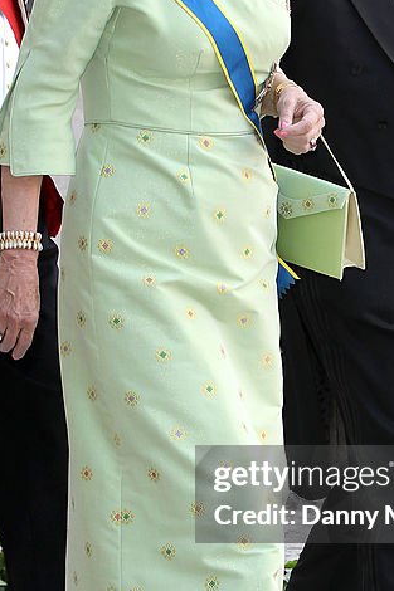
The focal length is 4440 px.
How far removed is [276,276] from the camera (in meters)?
7.07

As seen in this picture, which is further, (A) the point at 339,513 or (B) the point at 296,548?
(B) the point at 296,548

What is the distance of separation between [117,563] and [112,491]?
4.5 inches

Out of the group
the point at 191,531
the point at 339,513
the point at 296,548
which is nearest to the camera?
the point at 191,531

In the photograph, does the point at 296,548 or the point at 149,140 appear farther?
the point at 296,548

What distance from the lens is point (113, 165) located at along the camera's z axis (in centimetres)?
680

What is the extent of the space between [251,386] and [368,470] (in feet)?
2.83

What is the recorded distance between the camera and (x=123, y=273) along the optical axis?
672cm

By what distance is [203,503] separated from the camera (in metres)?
6.64

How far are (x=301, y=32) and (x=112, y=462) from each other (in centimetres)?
120

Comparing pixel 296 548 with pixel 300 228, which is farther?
pixel 296 548

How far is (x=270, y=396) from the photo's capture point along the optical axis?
692cm

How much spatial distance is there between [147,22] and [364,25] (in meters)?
0.97

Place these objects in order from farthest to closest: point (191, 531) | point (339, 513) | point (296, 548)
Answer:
point (296, 548) > point (339, 513) > point (191, 531)

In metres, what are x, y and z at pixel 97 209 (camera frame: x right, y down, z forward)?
(-0.15, -0.13, 6.79)

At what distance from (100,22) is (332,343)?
1.18 metres

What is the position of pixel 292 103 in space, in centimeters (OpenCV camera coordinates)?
(15, -30, 686)

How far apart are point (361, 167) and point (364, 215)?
83mm

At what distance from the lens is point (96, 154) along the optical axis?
684 centimetres

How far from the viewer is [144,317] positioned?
6.69 meters

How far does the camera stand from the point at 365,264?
7.55 m

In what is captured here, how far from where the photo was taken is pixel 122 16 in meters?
6.77

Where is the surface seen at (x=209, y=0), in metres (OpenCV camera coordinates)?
(0.02, -0.45, 6.80)
